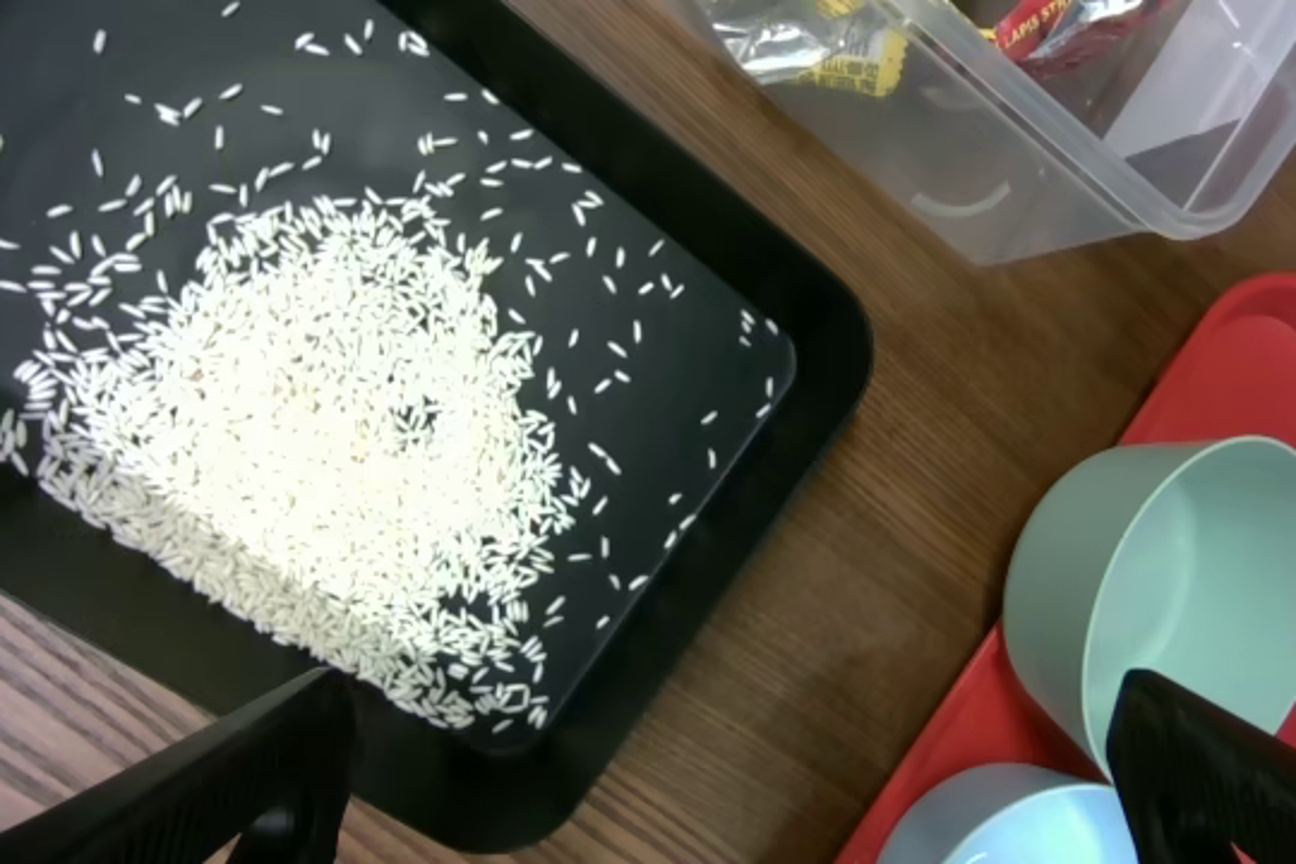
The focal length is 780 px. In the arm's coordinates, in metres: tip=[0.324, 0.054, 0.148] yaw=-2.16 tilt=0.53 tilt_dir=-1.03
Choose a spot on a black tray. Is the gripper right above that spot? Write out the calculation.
Black tray: at (486, 793)
Where the gripper would land: (614, 549)
Error right in the image ≈ -0.037 m
Error up in the image ≈ -0.068 m
Image right, in the arm's axes = (cos(yaw), sin(yaw)) = (cos(-2.16), sin(-2.16)) = (-0.556, -0.831)
Image up, in the arm's axes = (-sin(yaw), cos(yaw)) = (0.831, -0.556)
Move = error right × image right + error up × image up = -0.037 × (-0.556, -0.831) + (-0.068) × (0.831, -0.556) = (-0.036, 0.069) m
Goal = tip + move = (0.324, 0.054) + (-0.036, 0.069) = (0.288, 0.123) m
Distance to move = √((-0.036)² + 0.069²) = 0.078 m
Lined up (within 0.02 m)? 0.078 ≥ 0.02, so no
